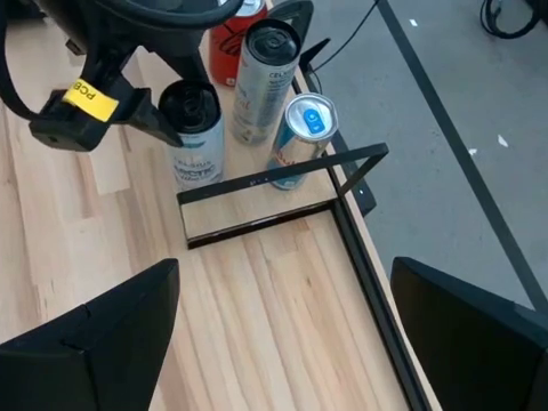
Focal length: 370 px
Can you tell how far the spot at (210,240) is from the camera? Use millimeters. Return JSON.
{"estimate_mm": 475}
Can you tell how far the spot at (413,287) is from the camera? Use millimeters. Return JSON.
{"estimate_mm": 96}
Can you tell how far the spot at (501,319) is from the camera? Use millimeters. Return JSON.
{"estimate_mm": 69}
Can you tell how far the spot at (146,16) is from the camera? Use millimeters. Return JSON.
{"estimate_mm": 200}
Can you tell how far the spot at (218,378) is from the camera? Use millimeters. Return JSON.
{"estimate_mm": 426}
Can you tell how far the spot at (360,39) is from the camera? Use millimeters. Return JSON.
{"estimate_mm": 1769}
